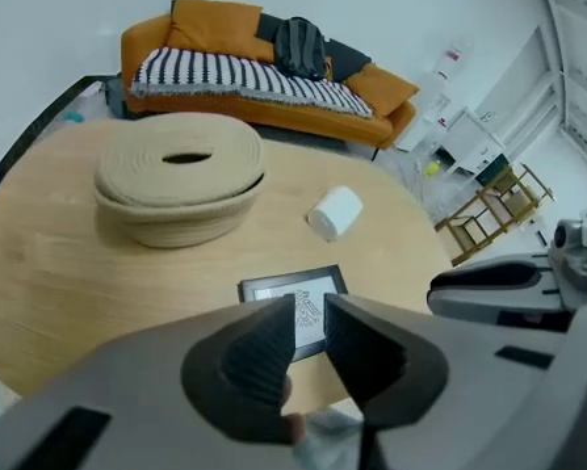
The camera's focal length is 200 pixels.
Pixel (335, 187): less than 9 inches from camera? No.
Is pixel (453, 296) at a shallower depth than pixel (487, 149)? Yes.
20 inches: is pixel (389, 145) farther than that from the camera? Yes.
